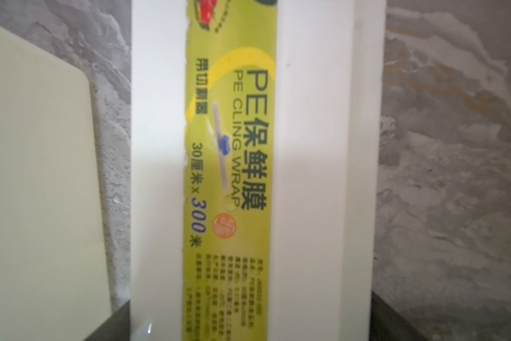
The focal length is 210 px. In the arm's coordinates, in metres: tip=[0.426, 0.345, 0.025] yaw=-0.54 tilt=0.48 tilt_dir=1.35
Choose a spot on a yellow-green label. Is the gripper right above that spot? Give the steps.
Yellow-green label: at (229, 158)
Spot straight below the gripper: (256, 302)
Error right in the image ≈ -0.004 m
Error up in the image ≈ 0.057 m
Image right, in the arm's axes = (cos(yaw), sin(yaw)) = (cos(-0.54), sin(-0.54)) = (0.858, -0.514)
Image up, in the arm's axes = (-sin(yaw), cos(yaw)) = (0.514, 0.858)
Move = error right × image right + error up × image up = -0.004 × (0.858, -0.514) + 0.057 × (0.514, 0.858) = (0.026, 0.051) m
New position = tip + move = (0.426, 0.345) + (0.026, 0.051) = (0.452, 0.396) m
Distance to move = √(0.026² + 0.051²) = 0.057 m
Lined up (within 0.02 m)? 0.057 ≥ 0.02, so no
